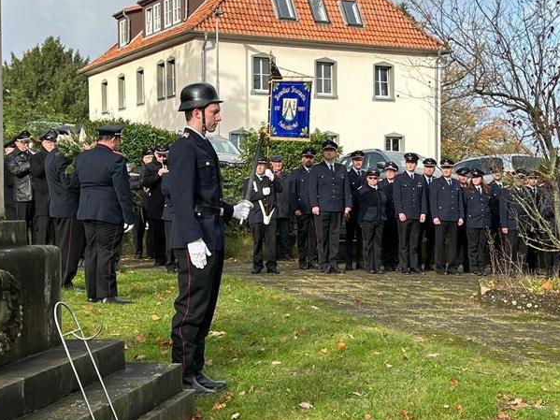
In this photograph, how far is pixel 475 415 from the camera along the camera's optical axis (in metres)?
6.89

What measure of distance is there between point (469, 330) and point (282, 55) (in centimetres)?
3224

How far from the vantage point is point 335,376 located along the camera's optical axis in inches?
318

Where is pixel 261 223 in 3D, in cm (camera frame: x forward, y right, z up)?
(1710, -32, -23)

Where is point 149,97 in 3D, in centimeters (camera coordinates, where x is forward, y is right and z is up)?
(4702, -625, 538)

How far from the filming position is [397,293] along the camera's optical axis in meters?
14.6

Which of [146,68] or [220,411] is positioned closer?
[220,411]

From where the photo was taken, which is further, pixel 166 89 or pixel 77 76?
pixel 77 76

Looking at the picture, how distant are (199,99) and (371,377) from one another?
2.67 m

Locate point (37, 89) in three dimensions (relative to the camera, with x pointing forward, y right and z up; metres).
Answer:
(62.61, -15.31, 7.65)

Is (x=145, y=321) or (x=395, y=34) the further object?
(x=395, y=34)

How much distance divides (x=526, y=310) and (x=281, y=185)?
23.6 ft

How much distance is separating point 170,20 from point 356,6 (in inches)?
350

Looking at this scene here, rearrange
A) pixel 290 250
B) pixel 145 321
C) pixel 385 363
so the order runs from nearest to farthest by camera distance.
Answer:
pixel 385 363
pixel 145 321
pixel 290 250

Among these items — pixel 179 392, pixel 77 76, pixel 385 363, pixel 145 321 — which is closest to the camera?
pixel 179 392

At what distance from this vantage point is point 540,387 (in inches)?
299

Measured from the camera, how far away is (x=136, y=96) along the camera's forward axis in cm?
4873

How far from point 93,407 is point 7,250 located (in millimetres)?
1093

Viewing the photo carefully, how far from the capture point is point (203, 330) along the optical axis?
7589 mm

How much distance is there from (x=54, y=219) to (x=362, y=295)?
17.2 feet

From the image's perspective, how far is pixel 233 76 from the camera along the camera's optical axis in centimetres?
4085

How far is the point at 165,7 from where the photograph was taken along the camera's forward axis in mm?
46847

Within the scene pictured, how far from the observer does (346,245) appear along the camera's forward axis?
63.4 feet
